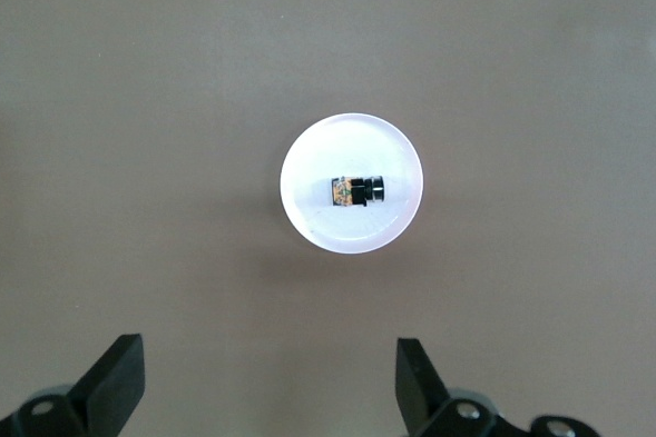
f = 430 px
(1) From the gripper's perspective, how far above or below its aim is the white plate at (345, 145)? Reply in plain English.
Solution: Aligning the fingers with the white plate at (345, 145), as seen in the wrist camera, takes a vertical move of 7.4 cm up.
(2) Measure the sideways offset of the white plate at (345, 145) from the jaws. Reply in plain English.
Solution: The arm's lateral step to align the jaws with the white plate at (345, 145) is 7.2 cm right.
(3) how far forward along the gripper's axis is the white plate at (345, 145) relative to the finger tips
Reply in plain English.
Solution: The fingertips would draw even with the white plate at (345, 145) after a forward move of 41.3 cm.
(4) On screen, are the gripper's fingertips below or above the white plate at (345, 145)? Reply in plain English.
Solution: The gripper's fingertips appear below the white plate at (345, 145) in the frame.
